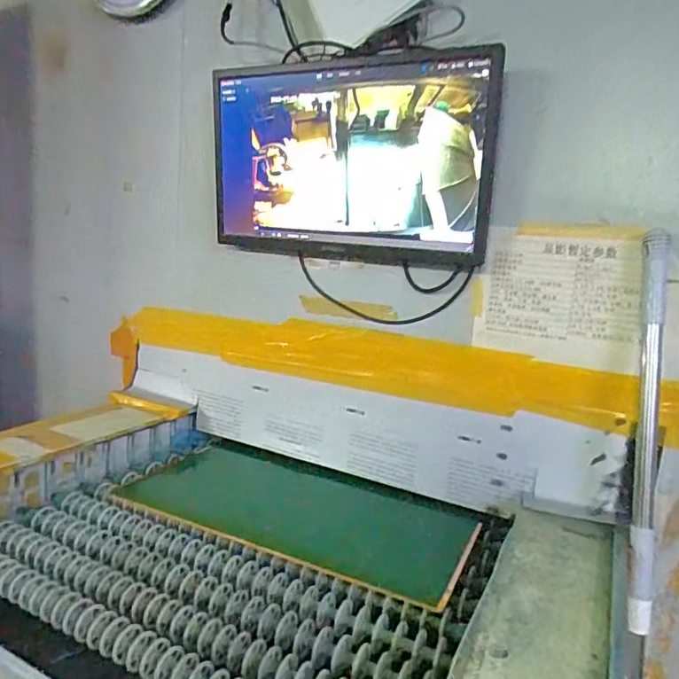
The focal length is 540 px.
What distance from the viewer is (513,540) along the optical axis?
72.9 cm

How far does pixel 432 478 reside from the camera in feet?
3.11

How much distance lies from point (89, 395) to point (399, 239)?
884mm

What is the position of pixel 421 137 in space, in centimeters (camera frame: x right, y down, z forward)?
(12.8, -31.4, 84.6)

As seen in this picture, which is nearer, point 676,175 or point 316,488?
point 676,175

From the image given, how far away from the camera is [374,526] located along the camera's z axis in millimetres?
939

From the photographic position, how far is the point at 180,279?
125.7 cm

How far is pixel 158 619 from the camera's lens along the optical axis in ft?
2.06

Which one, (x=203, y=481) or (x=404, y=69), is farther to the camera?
(x=203, y=481)

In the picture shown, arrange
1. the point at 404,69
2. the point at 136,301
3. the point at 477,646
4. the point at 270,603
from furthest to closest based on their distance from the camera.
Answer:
the point at 136,301 → the point at 404,69 → the point at 270,603 → the point at 477,646

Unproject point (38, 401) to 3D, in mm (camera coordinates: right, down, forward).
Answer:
(-774, 161, 1395)

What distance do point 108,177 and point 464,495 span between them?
3.303ft

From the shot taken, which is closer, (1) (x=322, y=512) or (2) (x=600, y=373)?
(2) (x=600, y=373)

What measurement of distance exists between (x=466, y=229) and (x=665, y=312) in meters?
0.30

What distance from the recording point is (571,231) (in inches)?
32.22

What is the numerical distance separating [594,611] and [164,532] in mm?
570

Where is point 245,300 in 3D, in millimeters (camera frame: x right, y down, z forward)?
(-207, -87, 1192)

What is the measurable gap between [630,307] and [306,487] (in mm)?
639

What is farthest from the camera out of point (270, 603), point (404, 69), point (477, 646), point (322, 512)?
point (322, 512)

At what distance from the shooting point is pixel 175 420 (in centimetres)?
113.3

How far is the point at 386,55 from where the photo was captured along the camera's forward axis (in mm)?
865

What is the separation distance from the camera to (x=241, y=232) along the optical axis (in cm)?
101.2

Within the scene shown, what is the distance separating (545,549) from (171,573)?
1.599 ft
